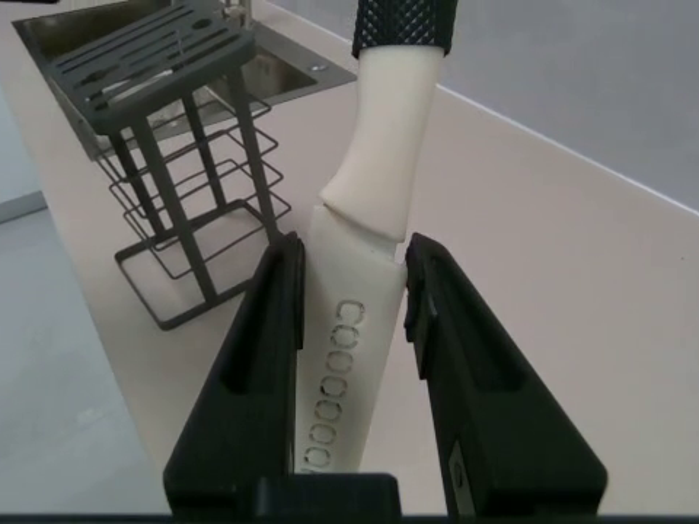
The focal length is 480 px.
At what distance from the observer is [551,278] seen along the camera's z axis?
449 mm

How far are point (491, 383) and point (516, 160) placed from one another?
561mm

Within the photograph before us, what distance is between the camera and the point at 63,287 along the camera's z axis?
1463 mm

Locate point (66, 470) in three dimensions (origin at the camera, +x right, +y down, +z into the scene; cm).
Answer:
(-64.9, 48.0, 106.2)

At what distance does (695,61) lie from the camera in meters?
0.507

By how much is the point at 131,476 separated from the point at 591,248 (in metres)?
1.036

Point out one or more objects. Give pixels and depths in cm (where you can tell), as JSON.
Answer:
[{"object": "knife", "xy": [367, 219], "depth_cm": 10.5}, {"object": "rack", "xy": [174, 160]}, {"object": "sink", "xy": [281, 61], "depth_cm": 82.5}]

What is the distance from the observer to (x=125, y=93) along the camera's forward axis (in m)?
0.284

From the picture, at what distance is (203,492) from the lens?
61 mm

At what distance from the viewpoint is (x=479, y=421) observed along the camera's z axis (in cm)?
7.4

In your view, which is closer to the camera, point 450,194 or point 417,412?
point 417,412

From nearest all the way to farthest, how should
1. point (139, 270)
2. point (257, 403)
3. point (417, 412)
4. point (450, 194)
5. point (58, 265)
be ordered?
1. point (257, 403)
2. point (417, 412)
3. point (139, 270)
4. point (450, 194)
5. point (58, 265)

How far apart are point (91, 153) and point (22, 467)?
0.898 m

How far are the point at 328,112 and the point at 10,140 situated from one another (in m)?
1.369

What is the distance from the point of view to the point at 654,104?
551 mm

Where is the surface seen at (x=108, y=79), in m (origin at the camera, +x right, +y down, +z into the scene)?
(-0.150, -0.114, 0.290)

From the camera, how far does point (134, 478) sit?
40.78 inches

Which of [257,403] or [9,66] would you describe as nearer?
[257,403]
